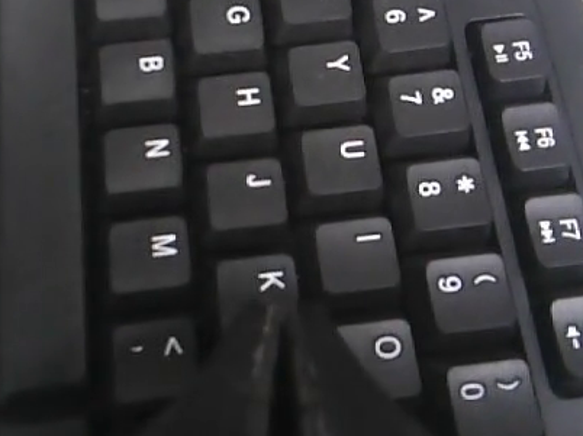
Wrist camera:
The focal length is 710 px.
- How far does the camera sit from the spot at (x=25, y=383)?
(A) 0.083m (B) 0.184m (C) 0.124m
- (C) 0.124m
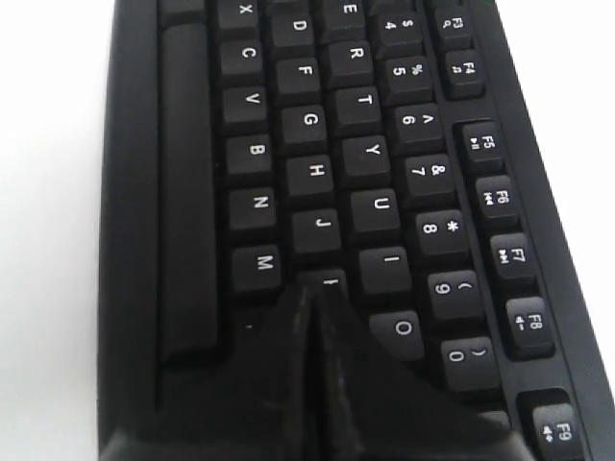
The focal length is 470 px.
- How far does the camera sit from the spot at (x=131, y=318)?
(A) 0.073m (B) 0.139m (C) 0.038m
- (B) 0.139m
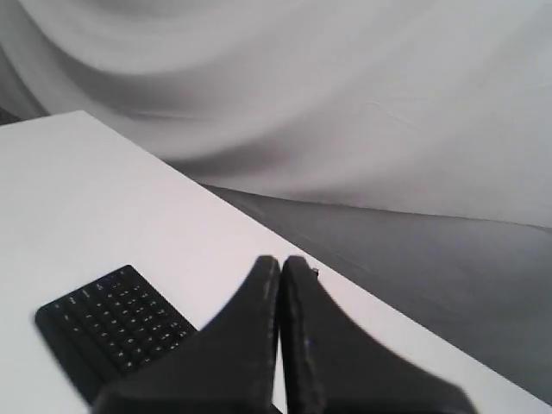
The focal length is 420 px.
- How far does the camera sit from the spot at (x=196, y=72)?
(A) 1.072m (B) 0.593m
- (A) 1.072m
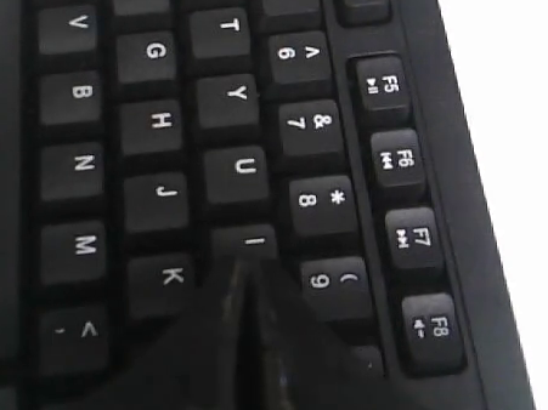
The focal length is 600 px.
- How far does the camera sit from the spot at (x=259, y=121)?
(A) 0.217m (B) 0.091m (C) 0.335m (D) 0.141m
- (D) 0.141m
